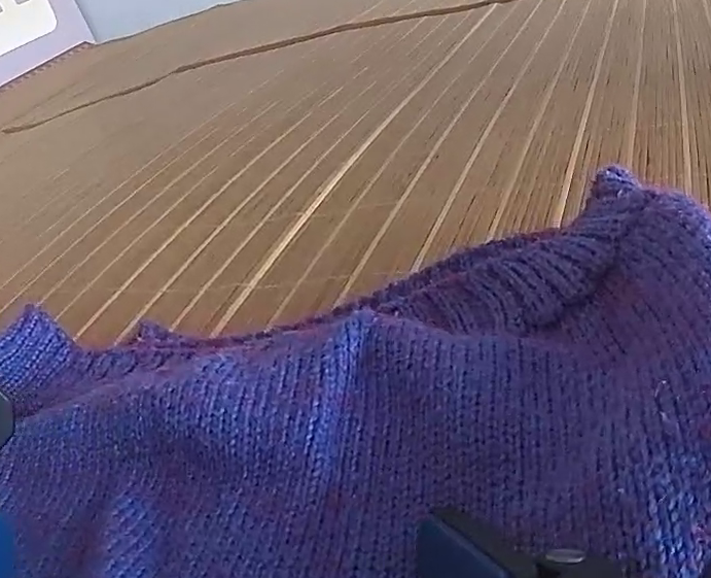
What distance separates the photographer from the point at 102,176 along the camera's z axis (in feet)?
1.977

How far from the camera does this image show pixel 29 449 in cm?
23.1

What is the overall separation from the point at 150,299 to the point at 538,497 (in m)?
0.275

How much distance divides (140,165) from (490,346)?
0.461 metres

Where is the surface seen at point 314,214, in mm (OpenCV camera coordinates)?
(-21, -39, 400)

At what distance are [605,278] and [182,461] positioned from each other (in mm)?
128

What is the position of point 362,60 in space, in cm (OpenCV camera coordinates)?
(1.2, -21.6, 70.7)

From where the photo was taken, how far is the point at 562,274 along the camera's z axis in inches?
8.68

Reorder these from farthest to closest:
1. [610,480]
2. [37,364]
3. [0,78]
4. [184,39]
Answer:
1. [0,78]
2. [184,39]
3. [37,364]
4. [610,480]

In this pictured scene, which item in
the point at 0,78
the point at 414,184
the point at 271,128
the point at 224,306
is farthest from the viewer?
the point at 0,78

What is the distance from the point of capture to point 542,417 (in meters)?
0.167

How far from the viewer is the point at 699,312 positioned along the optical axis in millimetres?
165

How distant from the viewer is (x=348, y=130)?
515mm

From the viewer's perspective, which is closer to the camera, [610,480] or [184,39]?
[610,480]

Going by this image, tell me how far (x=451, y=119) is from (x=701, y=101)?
0.155m

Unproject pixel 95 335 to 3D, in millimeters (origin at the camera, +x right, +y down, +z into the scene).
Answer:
(-127, 22, 359)

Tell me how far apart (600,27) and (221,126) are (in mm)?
325

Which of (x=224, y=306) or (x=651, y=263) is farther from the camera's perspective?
(x=224, y=306)

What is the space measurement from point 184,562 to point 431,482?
63 millimetres

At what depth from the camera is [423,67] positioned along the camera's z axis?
0.619 m

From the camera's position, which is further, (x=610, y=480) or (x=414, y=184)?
(x=414, y=184)

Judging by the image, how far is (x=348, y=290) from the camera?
1.054 ft

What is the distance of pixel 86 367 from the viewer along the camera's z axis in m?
0.296
